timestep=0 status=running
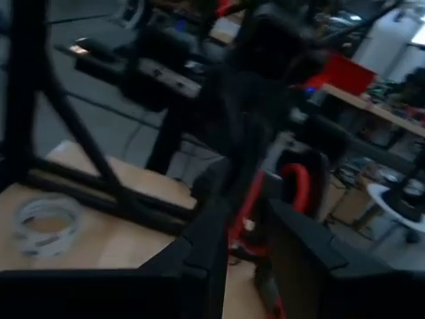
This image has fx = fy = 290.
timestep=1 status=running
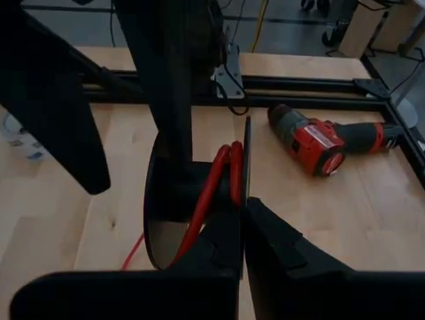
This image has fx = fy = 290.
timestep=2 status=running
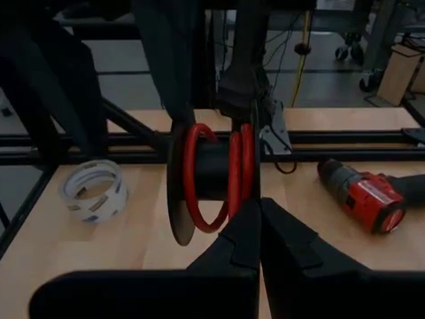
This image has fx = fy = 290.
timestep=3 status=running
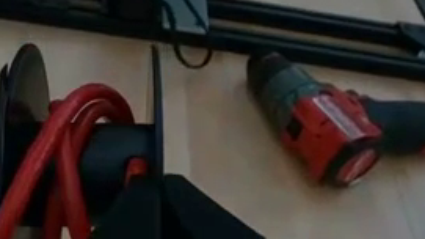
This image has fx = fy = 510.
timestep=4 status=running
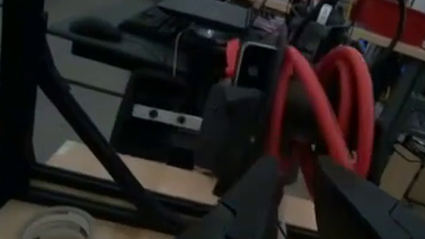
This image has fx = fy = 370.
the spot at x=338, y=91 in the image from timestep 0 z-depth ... 6.5 feet.
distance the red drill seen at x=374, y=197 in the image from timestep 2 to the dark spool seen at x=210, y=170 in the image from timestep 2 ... 1.1 feet.
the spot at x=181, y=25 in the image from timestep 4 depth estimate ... 3.5 feet.
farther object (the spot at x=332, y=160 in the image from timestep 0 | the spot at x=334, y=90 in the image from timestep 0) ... The spot at x=334, y=90 in the image from timestep 0.
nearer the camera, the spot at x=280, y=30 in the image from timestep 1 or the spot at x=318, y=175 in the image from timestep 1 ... The spot at x=318, y=175 in the image from timestep 1.
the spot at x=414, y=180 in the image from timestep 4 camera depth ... 7.3 feet.
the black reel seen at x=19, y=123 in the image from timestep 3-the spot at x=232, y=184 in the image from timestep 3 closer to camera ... The black reel seen at x=19, y=123 in the image from timestep 3.
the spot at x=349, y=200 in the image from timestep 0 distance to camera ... 7.7 feet.
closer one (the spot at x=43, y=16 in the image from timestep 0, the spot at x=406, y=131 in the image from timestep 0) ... The spot at x=43, y=16 in the image from timestep 0.
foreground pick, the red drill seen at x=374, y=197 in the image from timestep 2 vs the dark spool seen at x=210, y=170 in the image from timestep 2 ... The dark spool.
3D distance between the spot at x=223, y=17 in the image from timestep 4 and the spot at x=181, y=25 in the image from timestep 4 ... 0.4 feet.
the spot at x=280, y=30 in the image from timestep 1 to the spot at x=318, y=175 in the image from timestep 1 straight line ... 7.1 feet.
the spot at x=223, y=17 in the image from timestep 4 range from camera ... 3.4 feet.
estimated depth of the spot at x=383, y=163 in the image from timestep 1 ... 1.6 feet.
